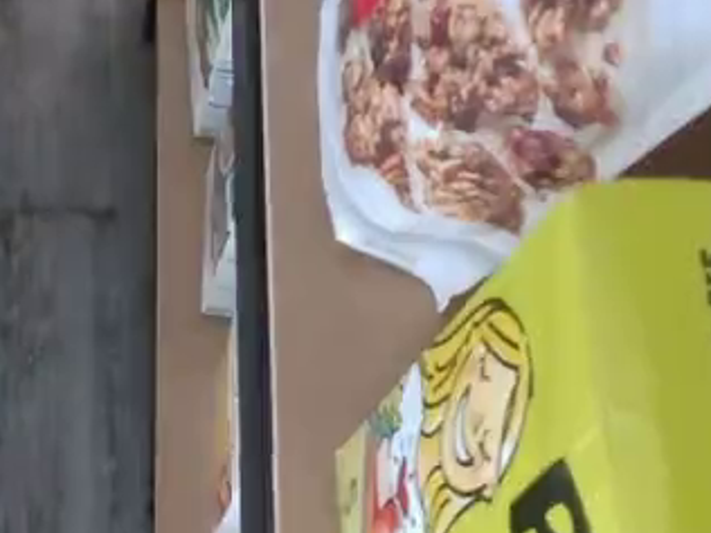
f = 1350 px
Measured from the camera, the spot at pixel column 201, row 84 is one thousand forty-nine millimetres away.
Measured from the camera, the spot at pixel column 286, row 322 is three hundred fifty-four millimetres away.
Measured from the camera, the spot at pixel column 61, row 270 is one thousand one hundred eighteen millimetres away.
